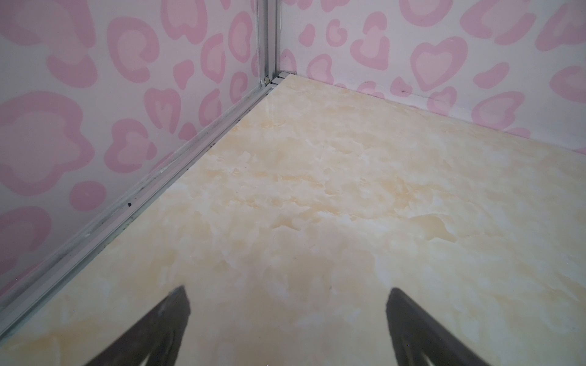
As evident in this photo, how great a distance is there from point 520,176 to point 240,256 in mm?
350

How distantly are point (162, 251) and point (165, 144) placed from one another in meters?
0.17

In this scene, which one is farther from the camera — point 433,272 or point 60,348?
point 433,272

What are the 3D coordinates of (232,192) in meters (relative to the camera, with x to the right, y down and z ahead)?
(-0.057, 0.010, 0.223)

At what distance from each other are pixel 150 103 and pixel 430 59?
16.54 inches

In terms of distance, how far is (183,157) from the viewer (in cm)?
32.2

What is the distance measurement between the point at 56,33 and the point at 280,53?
0.35m

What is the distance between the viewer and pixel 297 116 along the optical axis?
1.038 ft

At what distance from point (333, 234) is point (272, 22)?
377mm

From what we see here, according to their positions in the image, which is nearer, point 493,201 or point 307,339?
point 307,339

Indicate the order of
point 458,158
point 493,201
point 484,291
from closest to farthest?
point 484,291
point 493,201
point 458,158

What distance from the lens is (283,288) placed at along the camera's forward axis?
16.6cm

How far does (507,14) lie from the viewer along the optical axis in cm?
26.8

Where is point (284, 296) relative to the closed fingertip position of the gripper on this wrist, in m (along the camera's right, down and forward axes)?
(0.001, 0.033, 0.069)

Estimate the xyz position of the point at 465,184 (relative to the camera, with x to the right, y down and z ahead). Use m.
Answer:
(0.216, 0.001, 0.244)

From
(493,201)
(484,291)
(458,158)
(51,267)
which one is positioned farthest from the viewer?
(458,158)

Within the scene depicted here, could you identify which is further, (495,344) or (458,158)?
(458,158)

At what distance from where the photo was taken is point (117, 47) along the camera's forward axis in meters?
0.21

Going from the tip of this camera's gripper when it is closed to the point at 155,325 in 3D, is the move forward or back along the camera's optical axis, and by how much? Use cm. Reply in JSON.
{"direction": "back", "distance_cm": 2.2}

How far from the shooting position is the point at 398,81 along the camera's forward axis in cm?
36.7

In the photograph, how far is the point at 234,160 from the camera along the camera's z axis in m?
0.25

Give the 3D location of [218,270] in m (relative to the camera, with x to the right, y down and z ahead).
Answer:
(-0.056, 0.069, 0.173)

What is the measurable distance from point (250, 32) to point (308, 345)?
442 mm

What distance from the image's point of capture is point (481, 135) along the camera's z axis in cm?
30.4

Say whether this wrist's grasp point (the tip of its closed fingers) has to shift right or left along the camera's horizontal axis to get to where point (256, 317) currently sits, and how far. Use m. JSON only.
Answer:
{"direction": "left", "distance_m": 0.020}

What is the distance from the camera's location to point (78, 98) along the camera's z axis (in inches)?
7.69

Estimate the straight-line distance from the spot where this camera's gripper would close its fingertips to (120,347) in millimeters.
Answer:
59
